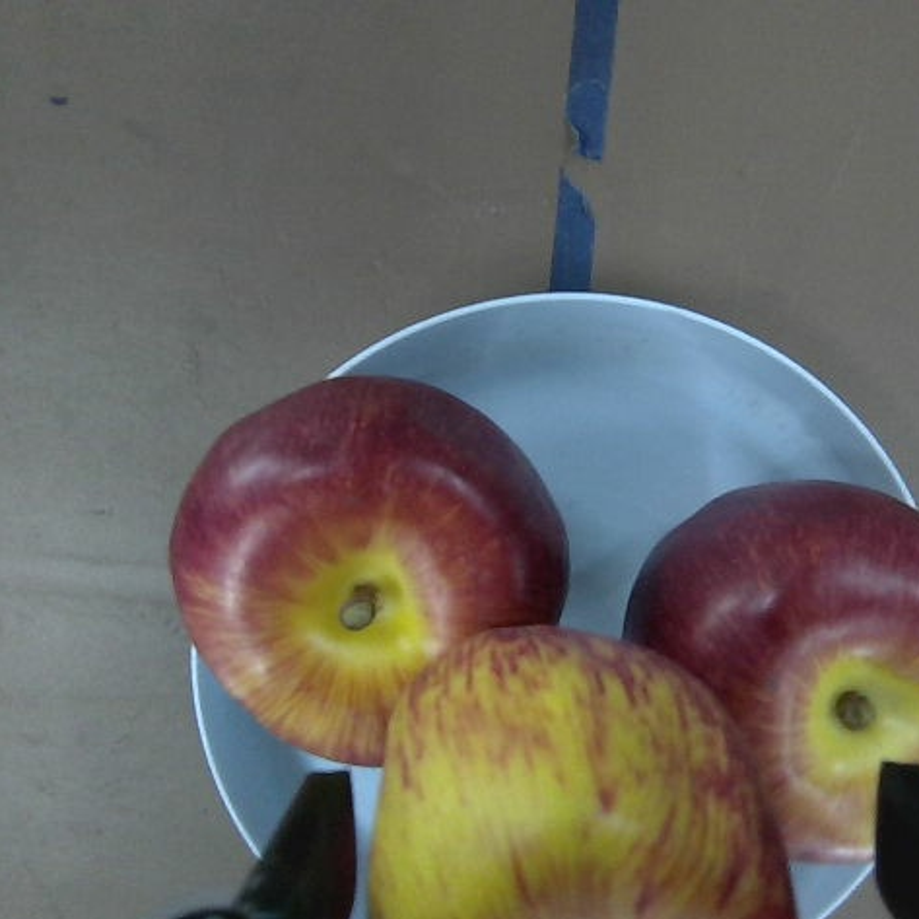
Q: how far are the fingertips from the yellow-streaked apple?

1.9 in.

Along the approach axis, how far is the pale blue-grey plate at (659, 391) ahead of the jaws?

2.6 in.

Which way is the pale blue-grey plate from the fingertips, left or right, and how far?

Right by 0.6 in.

Vertically, in the tool's frame, how far is it from the tool tip's line to the pale blue-grey plate?

Up by 2.7 in.

